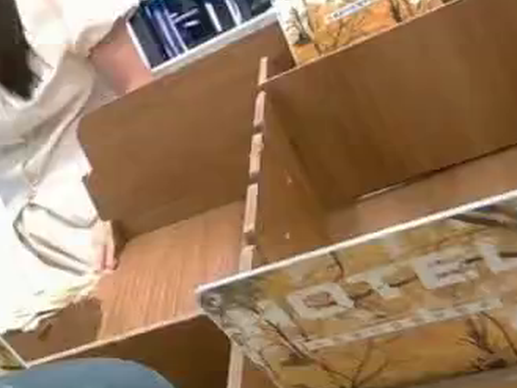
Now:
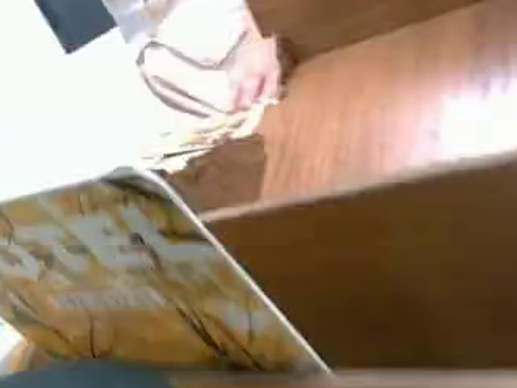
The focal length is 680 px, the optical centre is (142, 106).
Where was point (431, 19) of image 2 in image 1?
[214, 210]
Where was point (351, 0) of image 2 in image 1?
[161, 195]
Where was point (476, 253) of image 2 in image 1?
[189, 372]
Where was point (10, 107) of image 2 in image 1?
out of view
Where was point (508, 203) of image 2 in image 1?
[198, 341]
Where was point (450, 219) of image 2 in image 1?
[172, 352]
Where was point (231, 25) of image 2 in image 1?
hidden
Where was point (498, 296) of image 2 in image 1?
out of view
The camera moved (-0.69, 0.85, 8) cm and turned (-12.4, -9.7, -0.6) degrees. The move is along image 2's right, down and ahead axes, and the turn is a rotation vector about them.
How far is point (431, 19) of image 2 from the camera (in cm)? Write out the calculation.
In image 1: (214, 210)
Lens distortion: small
Without the rotation = (214, 210) rotated by (12.4, 9.7, 0.6) degrees = (332, 64)
Disparity in x = 332 - 431 = -99 px
Pixels from centre = 332 - 142 = 190 px
Depth = (focal length * move right - pixels from centre * move ahead) / disparity = (680 * (-0.69) - 190 * 8) / (-99) = (-469.2 - 1520) / (-99) = -1989.2 / (-99) = 20.1 cm
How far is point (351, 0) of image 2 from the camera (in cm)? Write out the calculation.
In image 1: (161, 195)
Lens distortion: small
Without the rotation = (161, 195) rotated by (12.4, 9.7, 0.6) degrees = (278, 48)
Disparity in x = 278 - 351 = -73 px
Pixels from centre = 278 - 142 = 136 px
Depth = (focal length * move right - pixels from centre * move ahead) / disparity = (680 * (-0.69) - 136 * 8) / (-73) = (-469.2 - 1088) / (-73) = -1557.2 / (-73) = 21.3 cm
